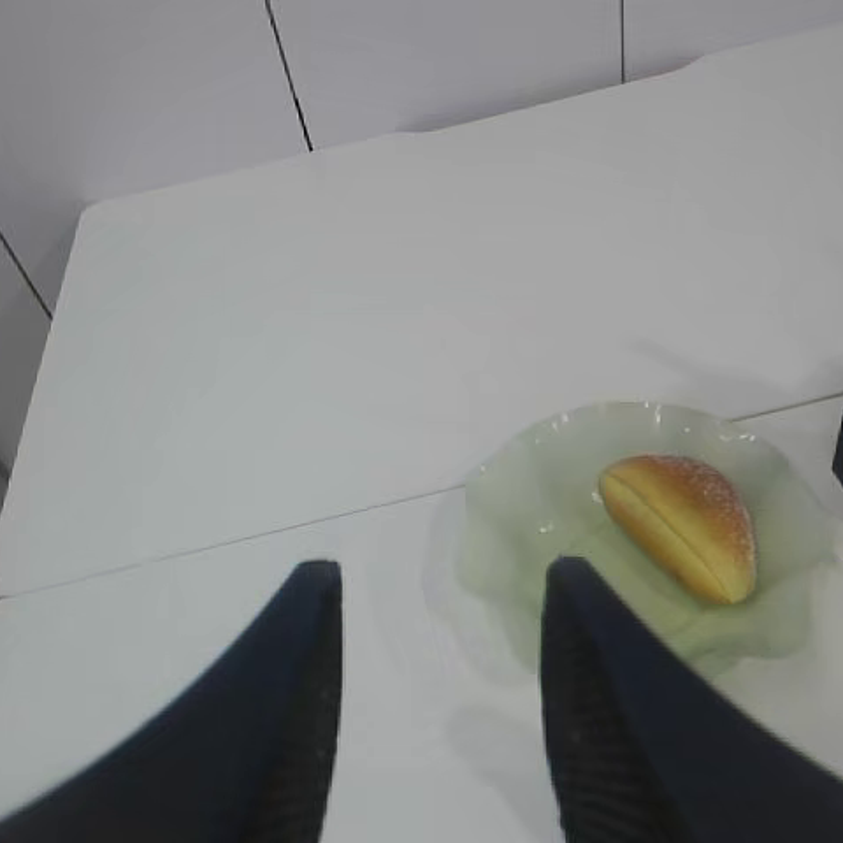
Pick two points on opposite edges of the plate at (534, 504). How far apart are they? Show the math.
Real size ≈ 21.4 cm
Edges: (463, 532), (832, 543)
Size in pixels = √((832 - 463)² + (543 - 532)²) = 369 px
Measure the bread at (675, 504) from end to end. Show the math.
Real size ≈ 10.2 cm
Edges: (632, 459), (753, 586)
Size in pixels = √((753 - 632)² + (586 - 459)²) = 175 px
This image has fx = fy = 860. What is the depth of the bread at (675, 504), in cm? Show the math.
Distance from the camera = focal length × real size / size in pixels = 860 × 10.2 / 175 = 50.1 cm
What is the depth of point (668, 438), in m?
0.590
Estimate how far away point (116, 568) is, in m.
0.642
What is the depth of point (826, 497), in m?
0.574
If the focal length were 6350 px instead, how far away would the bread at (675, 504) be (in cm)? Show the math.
Distance from the camera = focal length × real size / size in pixels = 6350 × 10.2 / 175 = 370.1 cm
